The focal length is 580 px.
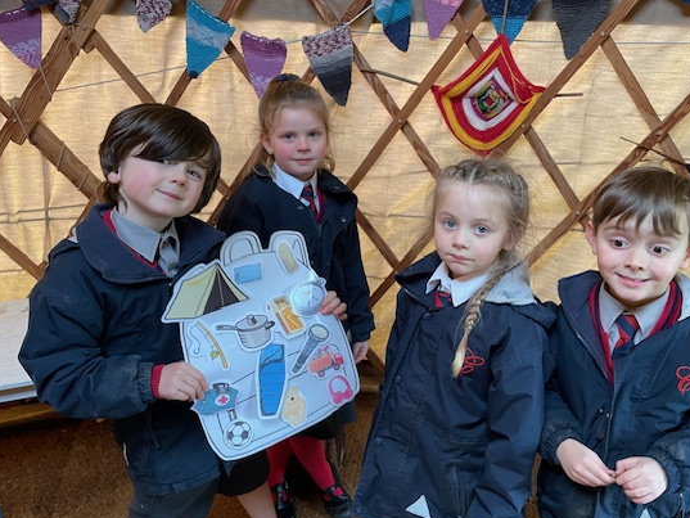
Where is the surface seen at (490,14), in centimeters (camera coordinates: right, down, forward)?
(34, -57, 132)

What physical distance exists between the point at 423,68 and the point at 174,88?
665 millimetres

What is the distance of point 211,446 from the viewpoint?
2.99ft

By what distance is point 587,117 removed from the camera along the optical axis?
1.42m

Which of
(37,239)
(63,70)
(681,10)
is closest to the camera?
(681,10)

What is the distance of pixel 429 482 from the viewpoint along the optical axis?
88 centimetres

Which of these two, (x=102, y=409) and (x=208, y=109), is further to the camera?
(x=208, y=109)

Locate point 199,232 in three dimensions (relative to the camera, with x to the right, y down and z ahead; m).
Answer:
(-0.24, -0.04, 0.95)

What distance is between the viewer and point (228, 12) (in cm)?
142

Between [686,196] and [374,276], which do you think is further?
[374,276]

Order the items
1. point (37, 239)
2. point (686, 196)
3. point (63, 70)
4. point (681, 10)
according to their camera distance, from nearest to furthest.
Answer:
point (686, 196), point (681, 10), point (63, 70), point (37, 239)

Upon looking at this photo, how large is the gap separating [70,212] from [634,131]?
156 centimetres

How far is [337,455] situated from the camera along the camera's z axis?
155 cm

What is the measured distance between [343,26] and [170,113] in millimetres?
659

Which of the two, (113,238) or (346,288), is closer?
(113,238)

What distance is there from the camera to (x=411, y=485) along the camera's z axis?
893 mm

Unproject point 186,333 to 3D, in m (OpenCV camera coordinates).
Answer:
(-0.23, 0.11, 0.87)

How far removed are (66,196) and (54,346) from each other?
101 centimetres

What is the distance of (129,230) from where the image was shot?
874 millimetres

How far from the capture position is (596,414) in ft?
2.61

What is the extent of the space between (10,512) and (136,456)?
74cm

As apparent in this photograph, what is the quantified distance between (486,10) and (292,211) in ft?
2.18

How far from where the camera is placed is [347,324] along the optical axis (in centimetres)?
131
